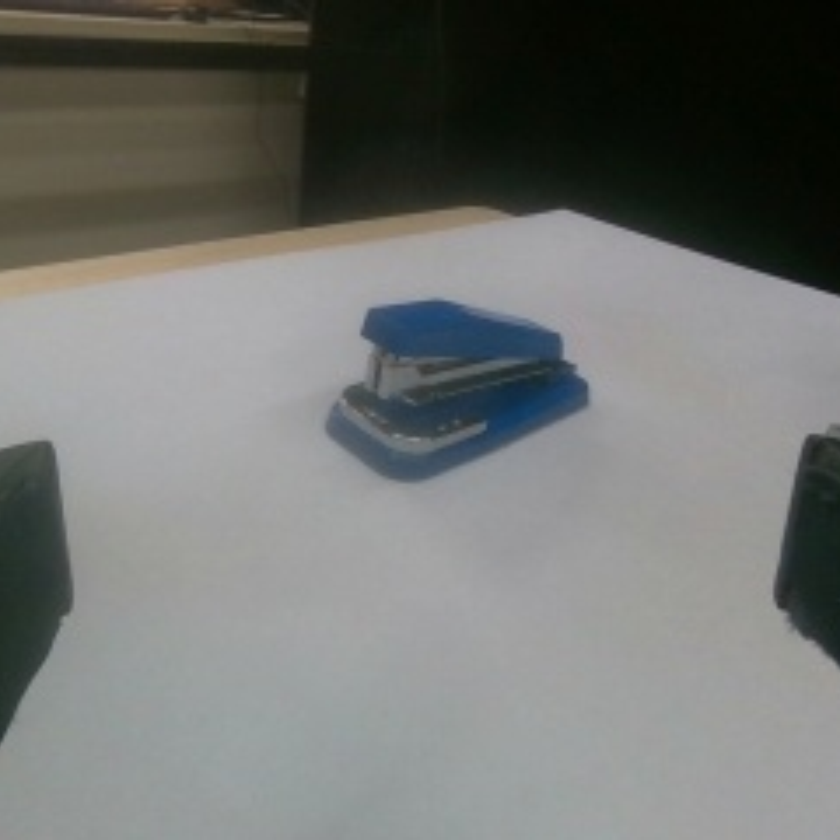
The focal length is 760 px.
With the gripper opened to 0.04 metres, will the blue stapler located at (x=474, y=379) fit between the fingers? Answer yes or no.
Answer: No
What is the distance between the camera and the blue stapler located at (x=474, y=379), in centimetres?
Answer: 33.4 centimetres
